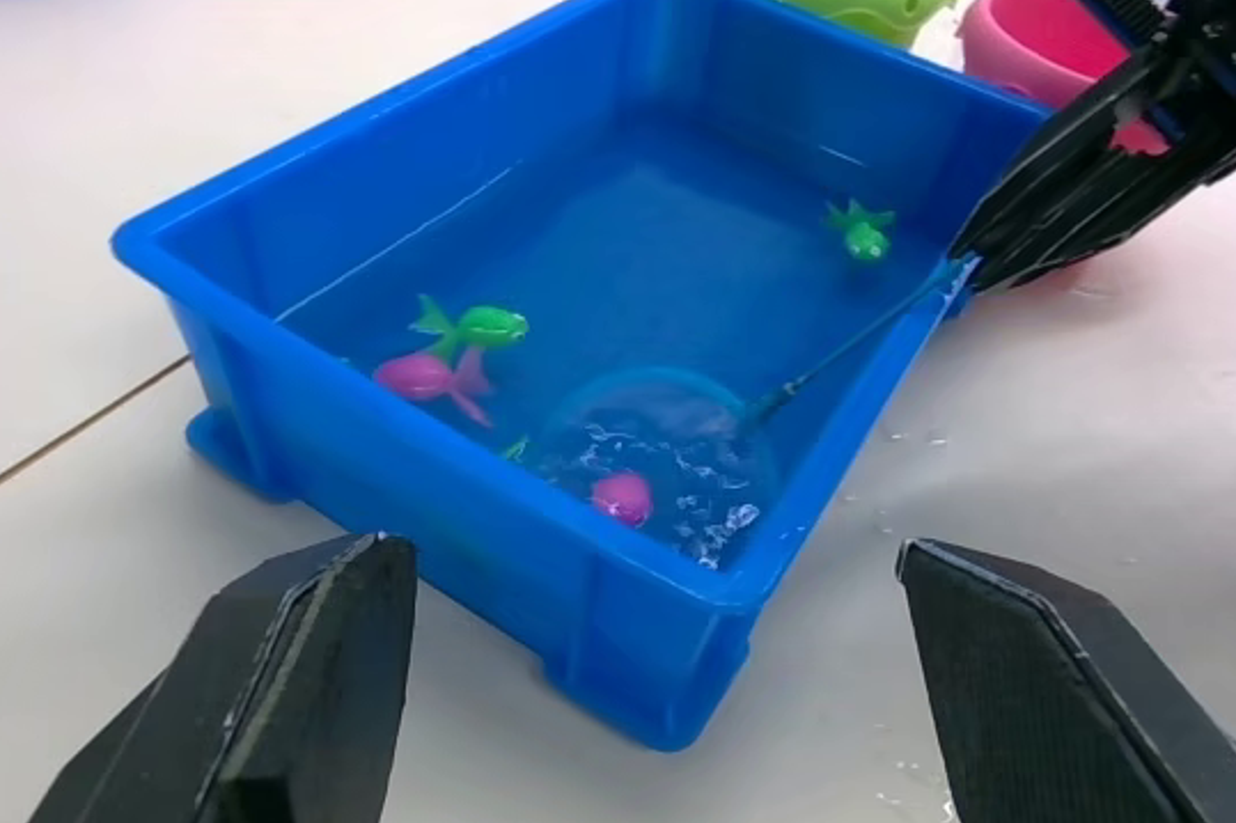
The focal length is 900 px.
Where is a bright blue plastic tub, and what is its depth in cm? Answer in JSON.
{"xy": [622, 170], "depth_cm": 37.0}
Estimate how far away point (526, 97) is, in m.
0.319
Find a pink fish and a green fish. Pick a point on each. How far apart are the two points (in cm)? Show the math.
Pink fish: pixel (418, 377), depth: about 26.7 cm
Green fish: pixel (489, 326), depth: about 28.1 cm
Offset across the image: about 2.6 cm
Depth offset = 28.1 - 26.7 = 1.4 cm
Straight-line distance = sqrt(offset across the image^2 + depth offset^2) = sqrt(2.6^2 + 1.4^2) = 3.0 cm
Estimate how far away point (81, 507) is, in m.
0.251
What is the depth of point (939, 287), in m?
0.243
